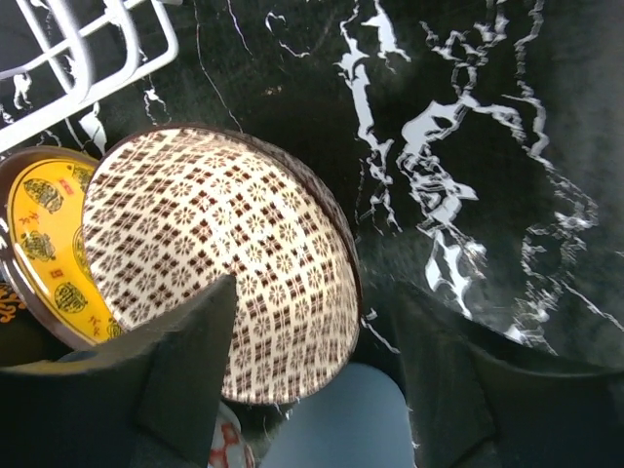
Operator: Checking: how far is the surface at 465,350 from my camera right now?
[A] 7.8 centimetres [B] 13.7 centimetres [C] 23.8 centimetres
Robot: [A]
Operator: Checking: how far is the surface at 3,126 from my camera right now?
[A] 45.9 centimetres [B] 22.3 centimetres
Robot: [B]
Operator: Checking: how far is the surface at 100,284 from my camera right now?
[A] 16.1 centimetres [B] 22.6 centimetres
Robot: [A]
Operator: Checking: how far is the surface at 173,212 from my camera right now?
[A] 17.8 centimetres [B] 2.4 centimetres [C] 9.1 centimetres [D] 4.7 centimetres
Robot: [A]
